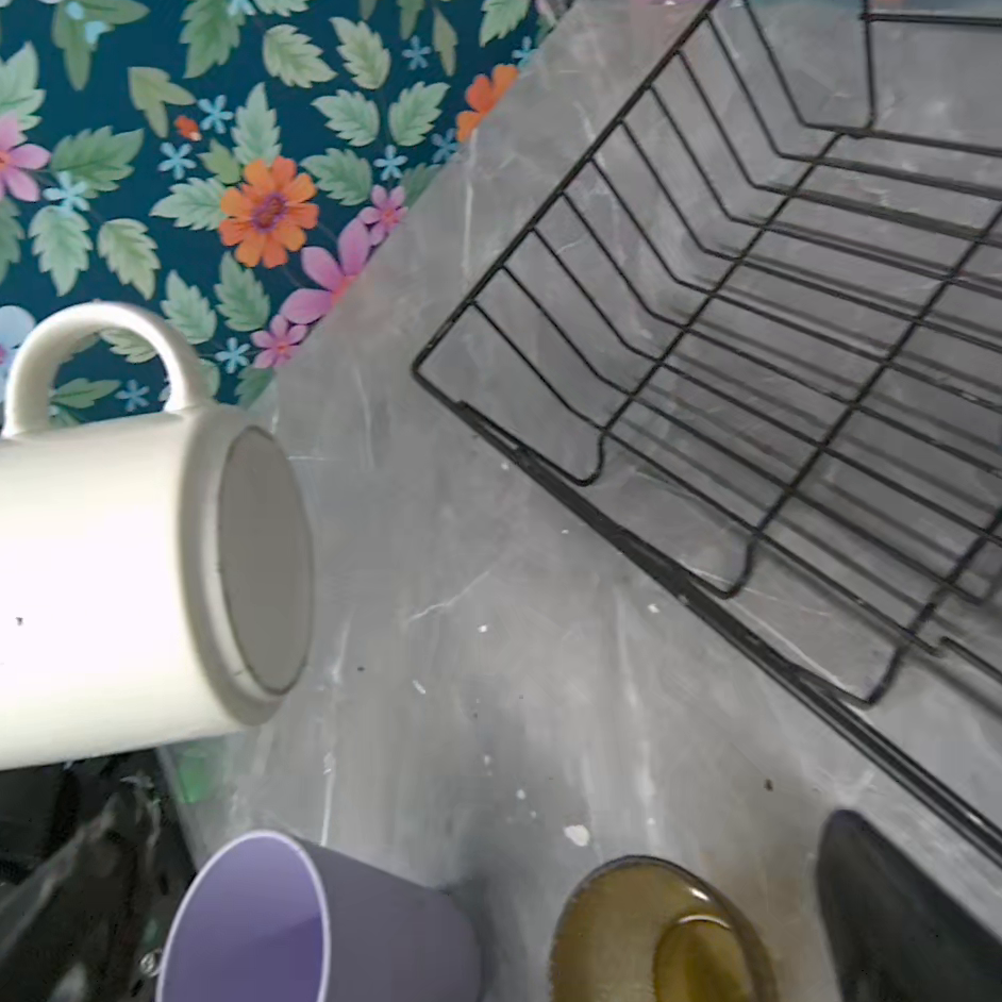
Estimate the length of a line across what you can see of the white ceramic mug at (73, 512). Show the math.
Physical size ≈ 10.8 cm
Edges: (39, 324), (116, 751)
Apparent size = √((116 - 39)² + (751 - 324)²) = 434 px
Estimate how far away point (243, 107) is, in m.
0.66
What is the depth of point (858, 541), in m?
0.34
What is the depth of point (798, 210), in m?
0.45
